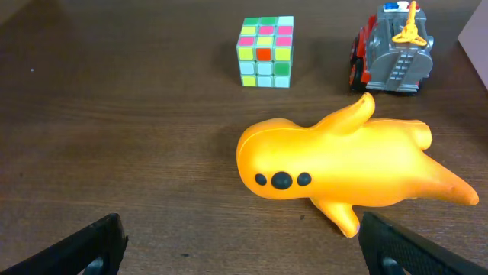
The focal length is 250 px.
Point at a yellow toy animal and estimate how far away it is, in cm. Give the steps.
Pixel: (343, 163)
Opposite edges: (253, 192), (428, 146)
Size in pixels = sqrt((428 - 253)**2 + (192 - 146)**2) = 181 px
Physical size ~ 12.6 cm
Depth = focal length * physical size / size in pixels = 250 * 12.6 / 181 = 17.4 cm
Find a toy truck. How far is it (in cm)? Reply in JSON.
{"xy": [393, 47], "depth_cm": 20.7}
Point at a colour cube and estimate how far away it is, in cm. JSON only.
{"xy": [266, 52], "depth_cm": 25.3}
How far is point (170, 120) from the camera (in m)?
0.28
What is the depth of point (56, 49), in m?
0.41
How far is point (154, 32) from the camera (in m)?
0.40
